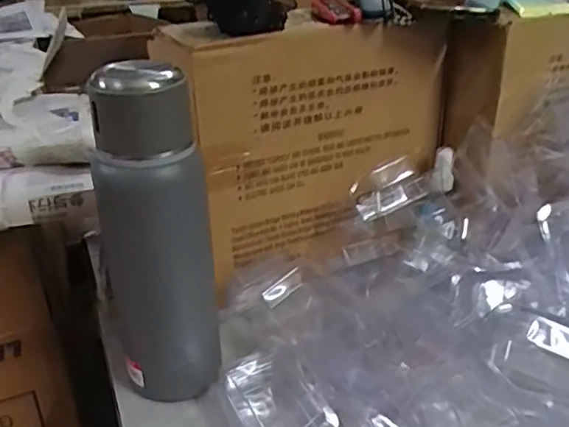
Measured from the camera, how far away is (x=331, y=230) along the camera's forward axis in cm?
62.9

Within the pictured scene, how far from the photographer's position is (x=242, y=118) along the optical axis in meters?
0.529

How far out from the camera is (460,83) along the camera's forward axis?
614 millimetres

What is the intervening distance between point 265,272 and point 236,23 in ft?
0.837

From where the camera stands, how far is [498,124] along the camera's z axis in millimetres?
579

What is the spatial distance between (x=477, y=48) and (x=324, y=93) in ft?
0.575

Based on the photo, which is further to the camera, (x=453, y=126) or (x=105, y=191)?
(x=453, y=126)

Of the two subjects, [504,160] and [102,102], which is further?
[504,160]

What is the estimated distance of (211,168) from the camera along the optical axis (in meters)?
0.558

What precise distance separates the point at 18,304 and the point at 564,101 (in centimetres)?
60.5

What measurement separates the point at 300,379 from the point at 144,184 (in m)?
0.220

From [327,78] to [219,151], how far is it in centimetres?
12.6

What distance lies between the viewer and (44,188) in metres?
0.481

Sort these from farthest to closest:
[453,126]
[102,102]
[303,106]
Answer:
[453,126]
[303,106]
[102,102]

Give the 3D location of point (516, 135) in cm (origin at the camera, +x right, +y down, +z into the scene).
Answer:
(24.1, -8.2, 59.3)

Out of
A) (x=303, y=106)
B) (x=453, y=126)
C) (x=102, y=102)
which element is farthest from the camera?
(x=453, y=126)

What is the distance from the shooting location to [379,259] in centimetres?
60.0

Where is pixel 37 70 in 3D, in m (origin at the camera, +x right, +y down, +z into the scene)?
(-0.432, -0.250, 0.994)

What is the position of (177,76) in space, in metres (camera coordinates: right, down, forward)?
(-0.075, -0.096, 0.398)

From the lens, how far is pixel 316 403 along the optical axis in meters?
0.467

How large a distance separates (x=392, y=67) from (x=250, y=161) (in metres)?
0.173

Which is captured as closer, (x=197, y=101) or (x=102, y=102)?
(x=102, y=102)

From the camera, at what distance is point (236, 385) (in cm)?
47.9
